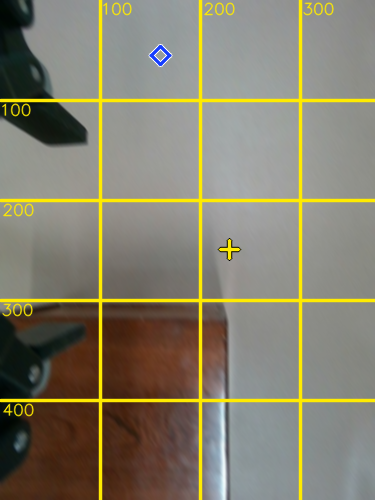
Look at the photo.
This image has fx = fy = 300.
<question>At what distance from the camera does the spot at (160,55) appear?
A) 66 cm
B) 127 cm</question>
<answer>A)</answer>
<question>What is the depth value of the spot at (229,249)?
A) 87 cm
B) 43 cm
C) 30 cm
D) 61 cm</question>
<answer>D)</answer>
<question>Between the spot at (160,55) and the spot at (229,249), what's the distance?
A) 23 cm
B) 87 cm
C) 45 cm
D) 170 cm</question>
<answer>C)</answer>
